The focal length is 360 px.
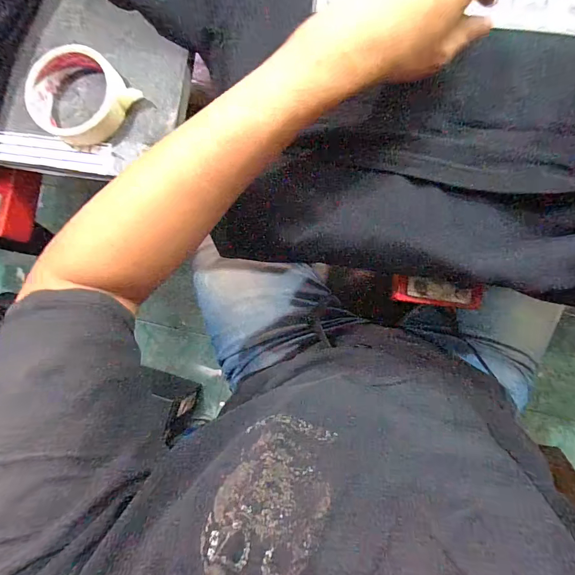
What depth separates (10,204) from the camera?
41.1cm

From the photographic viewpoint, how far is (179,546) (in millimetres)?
179

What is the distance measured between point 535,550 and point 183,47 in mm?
490

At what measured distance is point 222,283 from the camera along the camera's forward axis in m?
0.570

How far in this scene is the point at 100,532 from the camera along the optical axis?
0.173 m

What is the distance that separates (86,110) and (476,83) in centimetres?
37.8

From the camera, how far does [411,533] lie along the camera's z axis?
0.668 feet

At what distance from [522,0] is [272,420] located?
424 mm

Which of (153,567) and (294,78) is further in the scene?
(294,78)

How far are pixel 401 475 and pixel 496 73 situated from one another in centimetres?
34.8

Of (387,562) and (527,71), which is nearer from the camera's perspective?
(387,562)

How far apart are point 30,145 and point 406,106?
0.381 m

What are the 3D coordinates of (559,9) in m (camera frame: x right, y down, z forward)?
(0.246, -0.250, 0.309)

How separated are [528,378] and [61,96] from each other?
676mm

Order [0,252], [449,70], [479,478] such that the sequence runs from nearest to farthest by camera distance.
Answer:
[479,478] → [449,70] → [0,252]

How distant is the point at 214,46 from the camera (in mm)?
360

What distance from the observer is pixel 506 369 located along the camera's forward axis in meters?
0.489

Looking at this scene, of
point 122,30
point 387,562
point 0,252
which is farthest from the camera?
point 0,252

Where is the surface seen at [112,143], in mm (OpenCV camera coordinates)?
(-175, -145, 367)

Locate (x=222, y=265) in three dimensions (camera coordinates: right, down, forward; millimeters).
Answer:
(-101, -35, 572)

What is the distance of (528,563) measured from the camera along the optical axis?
0.642ft

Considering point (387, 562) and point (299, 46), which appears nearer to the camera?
point (387, 562)

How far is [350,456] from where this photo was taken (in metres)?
0.252
